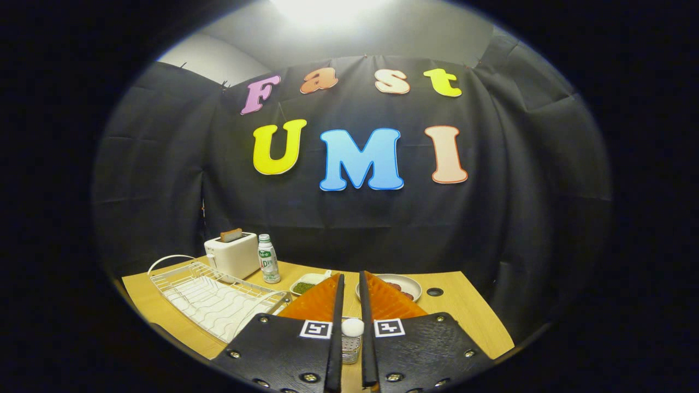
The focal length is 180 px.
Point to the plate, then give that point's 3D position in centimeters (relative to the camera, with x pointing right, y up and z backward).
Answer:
(407, 284), at (16.7, -29.6, -50.3)

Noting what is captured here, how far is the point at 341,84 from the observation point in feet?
2.438

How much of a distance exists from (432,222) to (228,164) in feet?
3.640

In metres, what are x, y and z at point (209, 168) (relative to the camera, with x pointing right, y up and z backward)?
(-0.910, 0.254, -0.830)

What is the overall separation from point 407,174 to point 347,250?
446mm

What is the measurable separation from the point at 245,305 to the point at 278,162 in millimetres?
701

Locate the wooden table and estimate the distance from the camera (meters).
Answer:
(469,311), 0.308 meters

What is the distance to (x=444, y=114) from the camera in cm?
67.9

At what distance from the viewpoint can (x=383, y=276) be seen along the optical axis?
562 millimetres

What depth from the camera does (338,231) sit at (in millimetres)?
747

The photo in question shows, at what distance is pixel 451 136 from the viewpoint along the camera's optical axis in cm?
67.6

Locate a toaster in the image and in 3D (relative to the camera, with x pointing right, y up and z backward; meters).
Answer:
(232, 255), at (-0.399, -0.194, -0.460)

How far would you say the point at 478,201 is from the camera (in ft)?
2.155

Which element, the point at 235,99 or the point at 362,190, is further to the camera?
the point at 235,99

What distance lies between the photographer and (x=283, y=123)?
77.8 cm

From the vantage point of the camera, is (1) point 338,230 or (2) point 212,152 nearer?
(1) point 338,230

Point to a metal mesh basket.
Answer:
(351, 349)

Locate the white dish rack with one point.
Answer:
[213,297]

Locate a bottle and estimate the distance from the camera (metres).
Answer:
(267, 259), 0.499 metres

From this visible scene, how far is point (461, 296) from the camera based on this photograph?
1.295 ft

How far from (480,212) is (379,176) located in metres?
0.496

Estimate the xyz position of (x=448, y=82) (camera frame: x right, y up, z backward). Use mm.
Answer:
(516, 769, -660)
